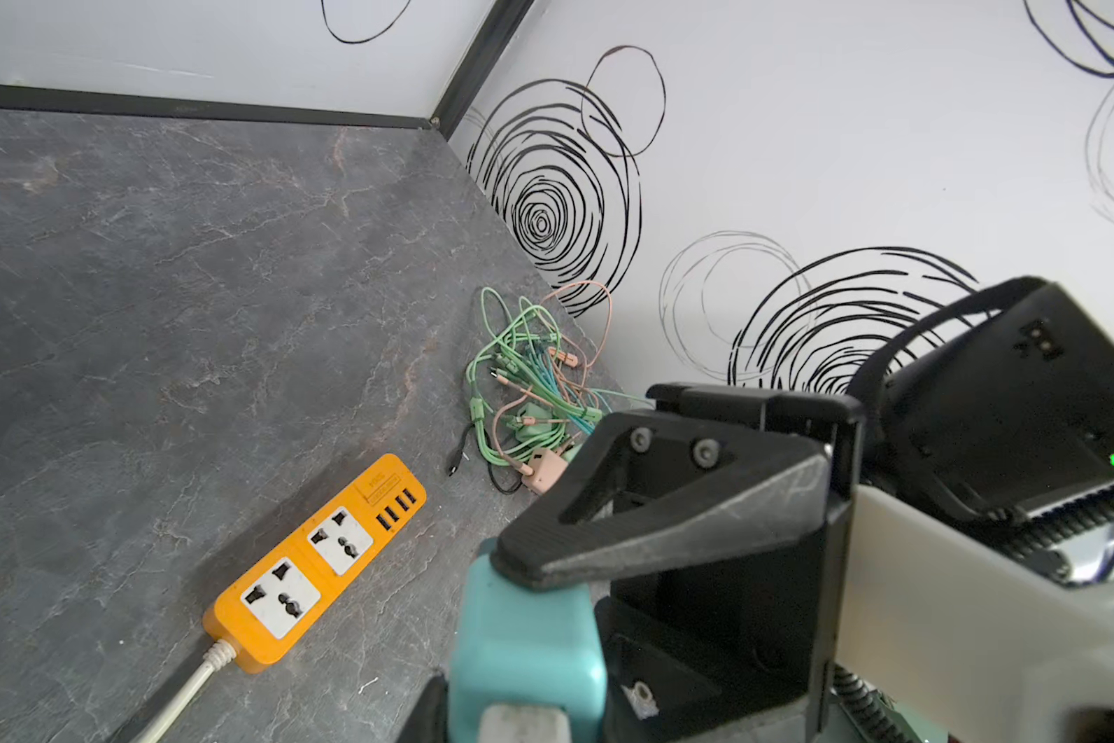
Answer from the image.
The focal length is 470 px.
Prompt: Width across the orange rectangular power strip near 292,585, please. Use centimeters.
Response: 5 cm

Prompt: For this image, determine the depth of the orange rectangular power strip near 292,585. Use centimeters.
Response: 29 cm

